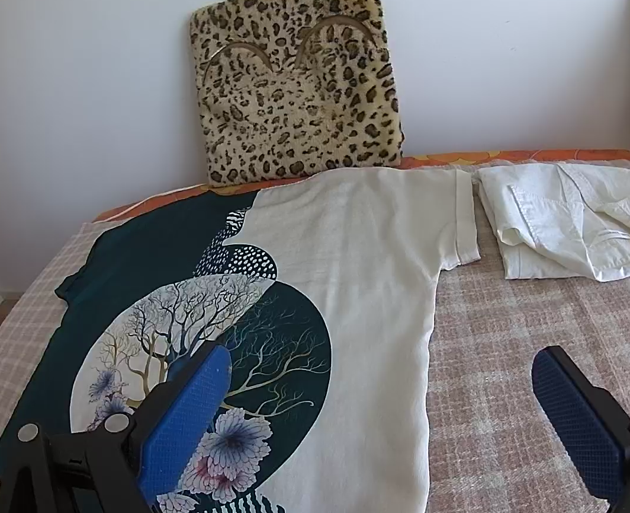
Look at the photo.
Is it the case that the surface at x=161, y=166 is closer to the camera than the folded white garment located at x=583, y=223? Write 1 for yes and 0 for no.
0
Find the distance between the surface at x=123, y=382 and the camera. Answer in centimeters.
Approx. 30.3 centimeters.
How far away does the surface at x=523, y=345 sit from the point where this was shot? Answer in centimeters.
Approx. 23.8 centimeters.
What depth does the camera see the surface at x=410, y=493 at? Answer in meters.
Approx. 0.178 meters.
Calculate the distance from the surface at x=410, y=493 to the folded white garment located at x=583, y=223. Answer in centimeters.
Approx. 29.4 centimeters.
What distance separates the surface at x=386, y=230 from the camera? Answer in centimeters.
Approx. 41.3 centimeters.
